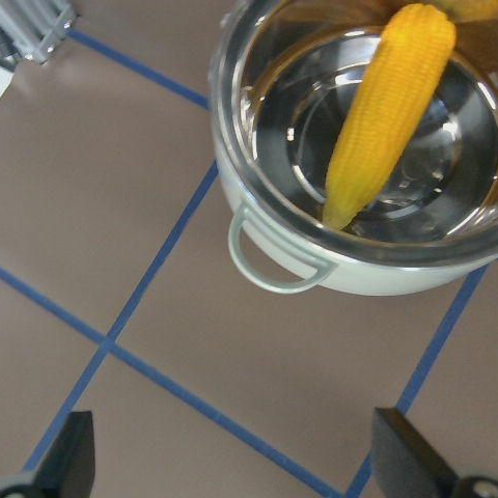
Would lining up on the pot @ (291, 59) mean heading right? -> yes
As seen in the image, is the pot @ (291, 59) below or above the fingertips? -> above
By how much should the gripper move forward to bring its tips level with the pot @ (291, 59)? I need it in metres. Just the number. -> 0.243
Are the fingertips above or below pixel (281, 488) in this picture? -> above
